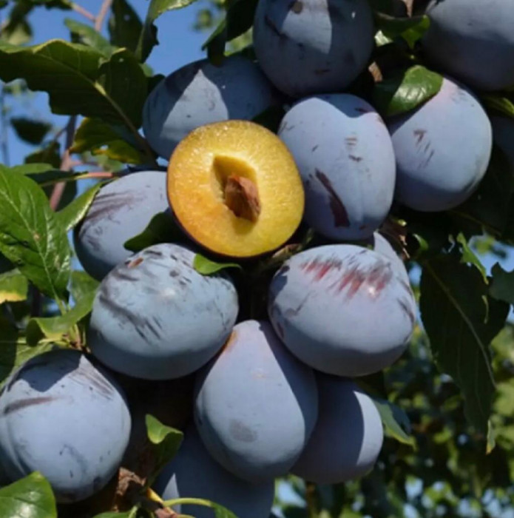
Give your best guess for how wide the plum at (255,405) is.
0.040 m
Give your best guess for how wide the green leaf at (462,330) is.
0.031 m
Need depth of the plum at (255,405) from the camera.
0.528 m
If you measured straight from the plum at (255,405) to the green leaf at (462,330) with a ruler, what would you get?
0.132 m
